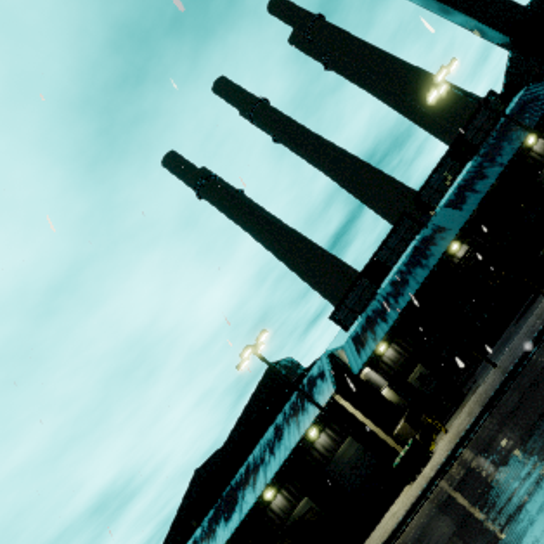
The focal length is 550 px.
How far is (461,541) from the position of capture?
13561mm

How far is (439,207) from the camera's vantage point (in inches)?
1678

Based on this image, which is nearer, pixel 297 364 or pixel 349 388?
pixel 349 388

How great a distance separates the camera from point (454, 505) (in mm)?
16690

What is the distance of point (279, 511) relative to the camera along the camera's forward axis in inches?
1496

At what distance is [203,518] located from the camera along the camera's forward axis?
39737mm

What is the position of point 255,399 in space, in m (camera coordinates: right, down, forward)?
(-1.04, 8.52, 39.41)

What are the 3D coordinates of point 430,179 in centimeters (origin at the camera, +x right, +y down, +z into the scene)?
(1304, -776, 4440)

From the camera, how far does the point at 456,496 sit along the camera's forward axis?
56.5ft

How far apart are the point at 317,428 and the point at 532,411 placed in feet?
76.8

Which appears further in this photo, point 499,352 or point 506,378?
point 499,352

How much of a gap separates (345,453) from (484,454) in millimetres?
20555

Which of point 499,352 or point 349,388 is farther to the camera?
point 349,388

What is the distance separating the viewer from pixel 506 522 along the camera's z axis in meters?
11.4

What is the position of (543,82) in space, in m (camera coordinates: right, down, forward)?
(18.95, -13.32, 36.91)

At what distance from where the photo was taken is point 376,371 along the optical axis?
4226cm

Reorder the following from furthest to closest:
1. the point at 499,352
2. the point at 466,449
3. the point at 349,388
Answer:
the point at 349,388 > the point at 499,352 > the point at 466,449

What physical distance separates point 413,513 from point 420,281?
55.9 ft

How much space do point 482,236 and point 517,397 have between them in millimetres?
24002

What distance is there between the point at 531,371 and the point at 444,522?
5929mm

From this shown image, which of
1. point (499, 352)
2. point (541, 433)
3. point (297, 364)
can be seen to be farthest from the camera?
point (297, 364)

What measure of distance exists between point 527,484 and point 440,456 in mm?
12118

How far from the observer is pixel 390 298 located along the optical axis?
129 ft
